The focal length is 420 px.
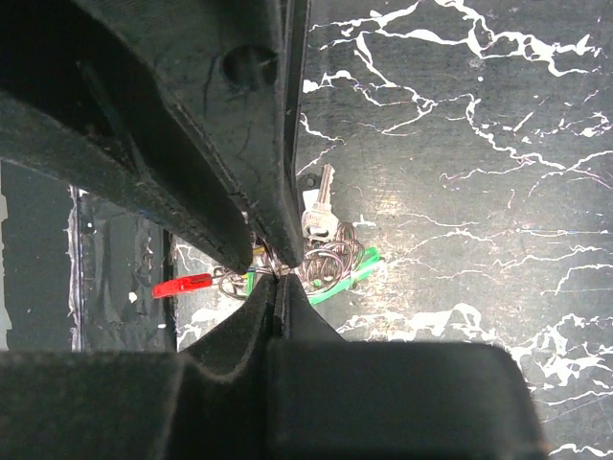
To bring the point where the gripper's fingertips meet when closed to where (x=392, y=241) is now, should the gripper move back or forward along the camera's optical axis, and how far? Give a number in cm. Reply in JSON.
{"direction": "forward", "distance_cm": 14.0}

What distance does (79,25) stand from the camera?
65 millimetres

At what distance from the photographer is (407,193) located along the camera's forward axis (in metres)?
0.286

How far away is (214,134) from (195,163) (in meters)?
0.033

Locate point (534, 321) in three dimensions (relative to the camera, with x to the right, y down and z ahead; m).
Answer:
(0.160, 0.064, 0.290)

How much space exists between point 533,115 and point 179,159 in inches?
10.57

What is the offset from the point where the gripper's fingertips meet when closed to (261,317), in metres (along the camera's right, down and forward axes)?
(-0.001, 0.002, -0.050)

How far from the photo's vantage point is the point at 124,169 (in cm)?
7.6

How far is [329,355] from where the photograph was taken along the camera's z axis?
0.110 ft

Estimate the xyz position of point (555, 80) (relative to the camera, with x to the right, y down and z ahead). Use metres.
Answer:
(0.167, -0.101, 0.279)

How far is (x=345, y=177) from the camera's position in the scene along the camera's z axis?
0.287 metres

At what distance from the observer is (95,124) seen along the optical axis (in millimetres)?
68

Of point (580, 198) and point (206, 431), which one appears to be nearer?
point (206, 431)

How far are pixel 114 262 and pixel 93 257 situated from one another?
0.050 feet

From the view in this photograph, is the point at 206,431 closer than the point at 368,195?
Yes

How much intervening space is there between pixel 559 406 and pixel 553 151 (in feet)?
0.588

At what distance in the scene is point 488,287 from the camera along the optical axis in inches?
11.38

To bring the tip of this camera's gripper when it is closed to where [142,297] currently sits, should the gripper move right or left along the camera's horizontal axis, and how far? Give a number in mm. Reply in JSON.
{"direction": "left", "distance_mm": 109}

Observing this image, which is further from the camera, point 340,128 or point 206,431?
point 340,128

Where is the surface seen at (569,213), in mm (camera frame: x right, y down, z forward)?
(180, -11, 285)

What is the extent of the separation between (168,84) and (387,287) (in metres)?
0.253

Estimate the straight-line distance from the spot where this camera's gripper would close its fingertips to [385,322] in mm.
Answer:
164

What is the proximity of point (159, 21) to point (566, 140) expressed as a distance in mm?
306

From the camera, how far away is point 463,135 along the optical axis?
0.283 metres

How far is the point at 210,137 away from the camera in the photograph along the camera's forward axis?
7.0cm
